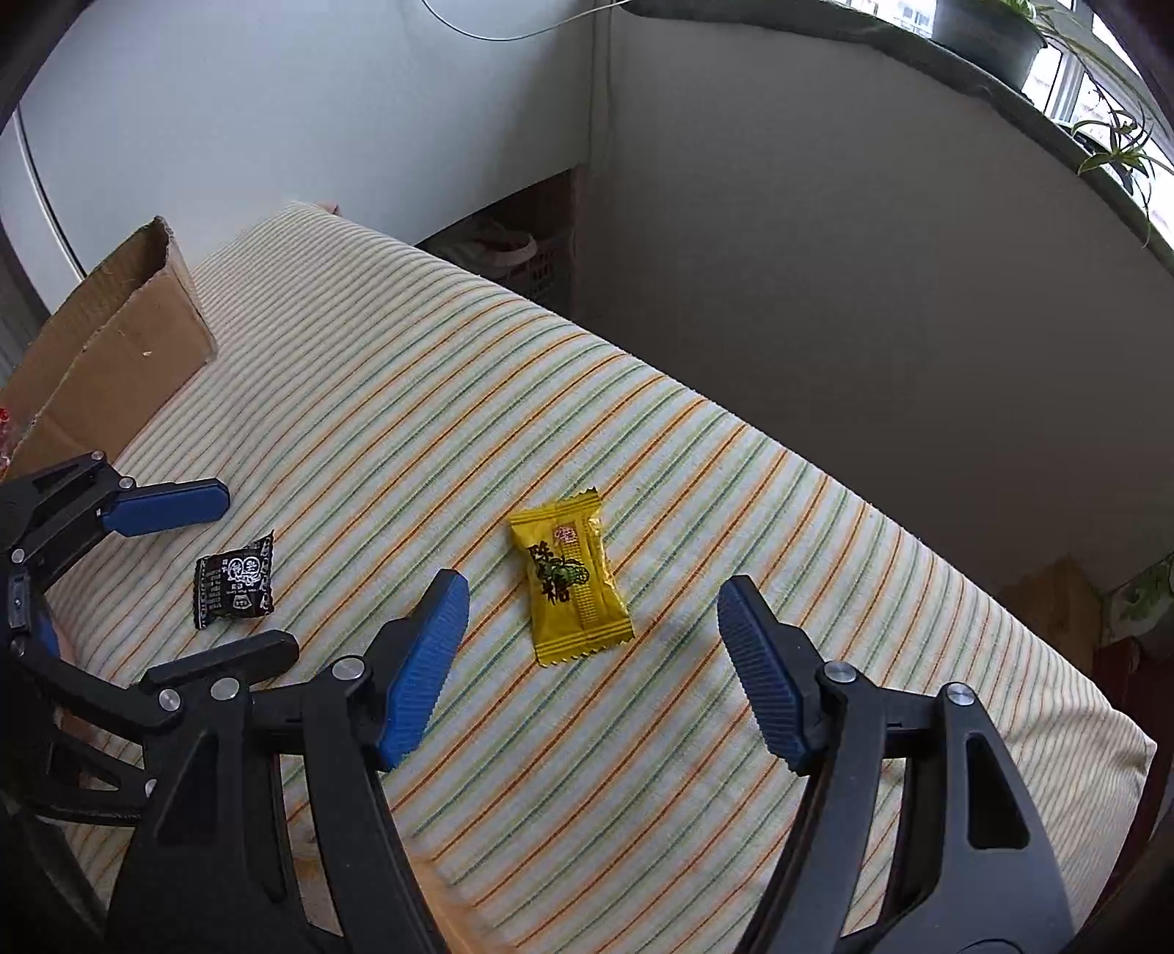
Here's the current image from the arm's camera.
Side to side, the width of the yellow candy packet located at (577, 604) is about 2.3 centimeters.
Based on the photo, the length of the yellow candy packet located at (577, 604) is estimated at 4.5 centimeters.
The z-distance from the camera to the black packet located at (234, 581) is 11.2 centimeters.
